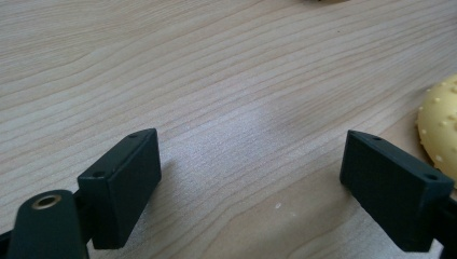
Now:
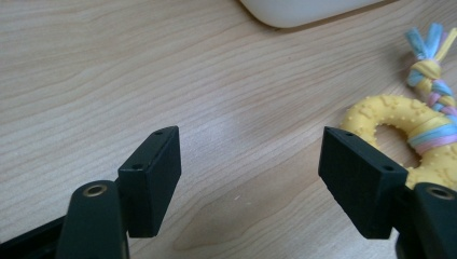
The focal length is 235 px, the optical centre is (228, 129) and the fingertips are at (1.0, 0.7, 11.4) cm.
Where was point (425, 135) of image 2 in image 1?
out of view
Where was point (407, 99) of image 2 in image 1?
out of view
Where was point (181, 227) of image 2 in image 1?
[203, 244]
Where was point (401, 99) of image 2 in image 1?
out of view
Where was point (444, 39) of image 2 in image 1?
out of view
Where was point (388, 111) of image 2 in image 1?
out of view
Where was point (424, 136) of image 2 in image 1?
out of view
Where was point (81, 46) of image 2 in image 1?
[93, 25]
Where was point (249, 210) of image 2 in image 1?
[295, 225]
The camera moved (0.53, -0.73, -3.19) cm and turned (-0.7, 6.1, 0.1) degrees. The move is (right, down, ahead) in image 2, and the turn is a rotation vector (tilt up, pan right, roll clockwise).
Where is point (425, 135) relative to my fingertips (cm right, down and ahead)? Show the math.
Same point in image 1: out of view, so can't triangulate
Estimated depth ≈ 14.2 cm
Right of the camera = (x - centre x) × depth / focal length = (425 - 228) × 14.2 / 235 = 11.9 cm
Down from the camera = (y - centre y) × depth / focal length = (135 - 129) × 14.2 / 235 = 0.4 cm
From the fingertips = (right, down, depth) - fingertips = (11.9, 0.4, 14.2) - (1.0, 0.7, 11.4) = (10.9, -0.3, 2.8) cm
Between the fingers? no
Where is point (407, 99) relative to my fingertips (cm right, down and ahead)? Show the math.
Same point in image 1: out of view, so can't triangulate
Estimated depth ≈ 14.6 cm
Right of the camera ≈ 11.3 cm
Down from the camera ≈ -1.9 cm
From the fingertips = (right, down, depth) - fingertips = (11.3, -1.9, 14.6) - (1.0, 0.7, 11.4) = (10.3, -2.6, 3.2) cm
Between the fingers? no
